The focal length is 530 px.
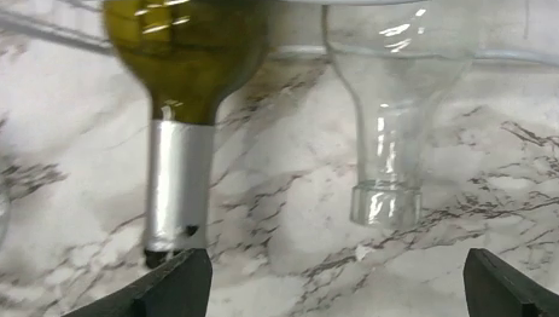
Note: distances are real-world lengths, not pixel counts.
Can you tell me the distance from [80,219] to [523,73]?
0.26 m

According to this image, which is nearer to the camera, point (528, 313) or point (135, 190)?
point (528, 313)

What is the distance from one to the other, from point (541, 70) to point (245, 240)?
17.2cm

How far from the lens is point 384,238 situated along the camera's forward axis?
257 mm

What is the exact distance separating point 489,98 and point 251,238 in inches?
5.61

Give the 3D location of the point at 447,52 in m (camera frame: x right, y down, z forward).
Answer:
(0.081, -0.051, 0.246)

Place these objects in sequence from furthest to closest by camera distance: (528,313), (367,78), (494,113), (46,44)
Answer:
(46,44)
(367,78)
(494,113)
(528,313)

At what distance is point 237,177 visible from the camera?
0.29m

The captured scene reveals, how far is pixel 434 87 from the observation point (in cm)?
24.8

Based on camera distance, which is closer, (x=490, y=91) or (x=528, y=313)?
(x=528, y=313)

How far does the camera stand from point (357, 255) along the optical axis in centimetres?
26.2

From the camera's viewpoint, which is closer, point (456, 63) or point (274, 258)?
point (456, 63)

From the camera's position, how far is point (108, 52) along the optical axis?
32.4 centimetres

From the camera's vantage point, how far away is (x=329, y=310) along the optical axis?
0.27 m

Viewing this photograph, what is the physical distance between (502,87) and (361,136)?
0.07m

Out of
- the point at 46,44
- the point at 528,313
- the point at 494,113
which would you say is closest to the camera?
the point at 528,313

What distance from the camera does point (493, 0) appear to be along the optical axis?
0.781 feet

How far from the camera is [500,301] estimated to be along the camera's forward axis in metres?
0.11

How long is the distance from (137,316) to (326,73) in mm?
190

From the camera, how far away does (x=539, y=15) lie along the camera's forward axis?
0.753 ft

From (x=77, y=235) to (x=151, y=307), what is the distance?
0.24 meters

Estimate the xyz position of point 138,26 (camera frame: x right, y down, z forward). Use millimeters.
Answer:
(-56, -53, 226)

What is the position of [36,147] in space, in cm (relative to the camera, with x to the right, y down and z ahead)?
(-14.5, -0.6, 34.4)
